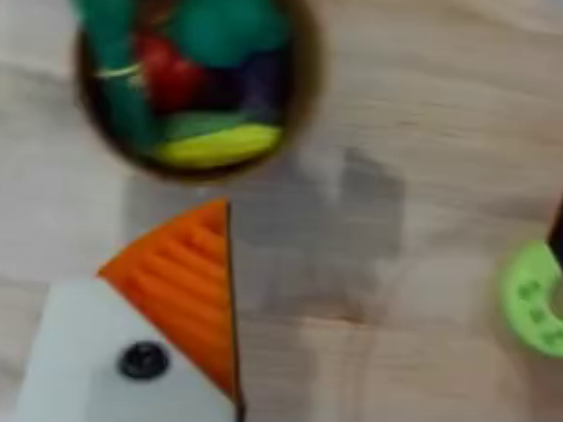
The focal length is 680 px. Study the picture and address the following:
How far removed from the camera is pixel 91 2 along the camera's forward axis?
0.352 m

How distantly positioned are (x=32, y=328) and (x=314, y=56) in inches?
10.26

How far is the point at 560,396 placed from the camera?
1.695ft

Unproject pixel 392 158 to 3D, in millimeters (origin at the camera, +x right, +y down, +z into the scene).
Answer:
(79, -37, 488)

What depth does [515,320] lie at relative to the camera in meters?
0.488

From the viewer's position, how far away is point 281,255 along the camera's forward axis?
0.478 metres

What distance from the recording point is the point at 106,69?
0.374 meters

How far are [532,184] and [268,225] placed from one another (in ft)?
0.644

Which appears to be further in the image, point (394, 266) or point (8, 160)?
point (394, 266)

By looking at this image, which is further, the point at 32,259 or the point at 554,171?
the point at 554,171

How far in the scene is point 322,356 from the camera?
48.6cm

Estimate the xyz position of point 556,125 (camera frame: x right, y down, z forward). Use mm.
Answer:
(200, -63, 508)

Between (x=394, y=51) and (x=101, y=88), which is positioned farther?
(x=394, y=51)

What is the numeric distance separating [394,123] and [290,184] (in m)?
0.087

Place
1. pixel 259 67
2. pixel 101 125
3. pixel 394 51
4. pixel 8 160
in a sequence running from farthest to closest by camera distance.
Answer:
pixel 394 51 > pixel 8 160 > pixel 259 67 > pixel 101 125

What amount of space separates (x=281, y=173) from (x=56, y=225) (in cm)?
15.9

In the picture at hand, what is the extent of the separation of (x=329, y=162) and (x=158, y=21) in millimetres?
156

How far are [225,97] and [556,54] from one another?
0.829ft

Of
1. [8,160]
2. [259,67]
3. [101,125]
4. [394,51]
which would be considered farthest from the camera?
[394,51]

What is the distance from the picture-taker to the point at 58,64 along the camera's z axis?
0.446 metres

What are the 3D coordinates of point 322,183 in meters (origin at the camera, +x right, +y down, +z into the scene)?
(0.028, -0.020, 0.481)

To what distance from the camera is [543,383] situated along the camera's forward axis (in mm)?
514

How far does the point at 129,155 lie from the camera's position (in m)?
0.391
